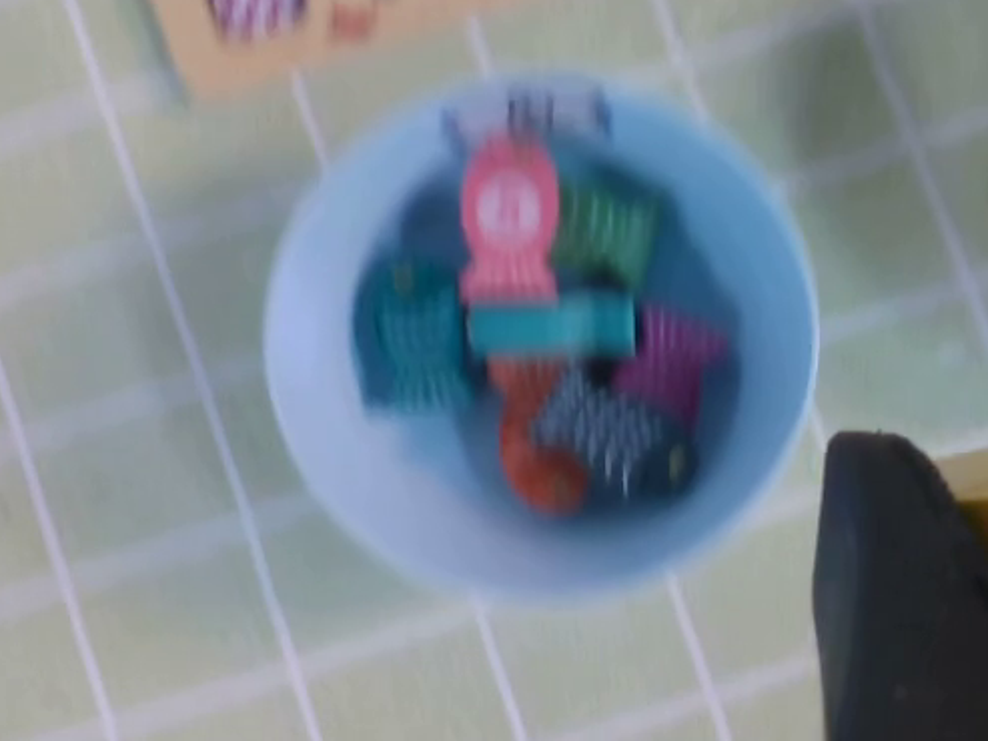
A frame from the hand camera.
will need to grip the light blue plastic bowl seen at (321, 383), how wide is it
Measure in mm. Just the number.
118
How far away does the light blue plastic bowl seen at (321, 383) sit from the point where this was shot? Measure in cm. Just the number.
27.9
